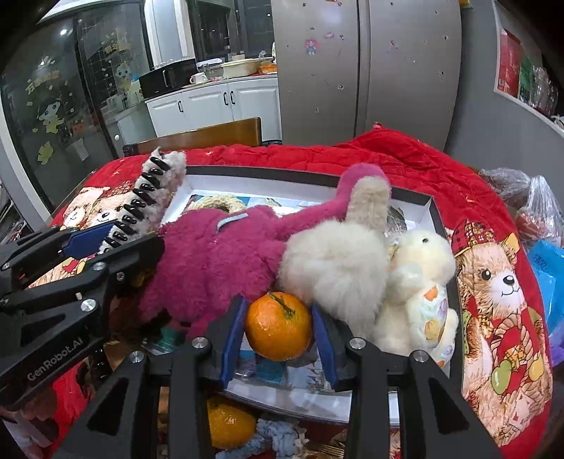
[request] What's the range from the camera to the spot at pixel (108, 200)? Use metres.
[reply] 0.305 metres, roughly.
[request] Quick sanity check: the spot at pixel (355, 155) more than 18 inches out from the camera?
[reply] Nope.
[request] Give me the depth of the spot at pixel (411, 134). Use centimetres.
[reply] Close to 82.8 centimetres.
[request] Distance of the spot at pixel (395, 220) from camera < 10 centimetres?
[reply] Nope.
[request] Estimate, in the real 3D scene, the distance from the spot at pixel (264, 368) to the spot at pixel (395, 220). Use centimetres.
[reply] That's roughly 18.5 centimetres.
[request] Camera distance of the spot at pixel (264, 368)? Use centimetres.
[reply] Roughly 13.0 centimetres.
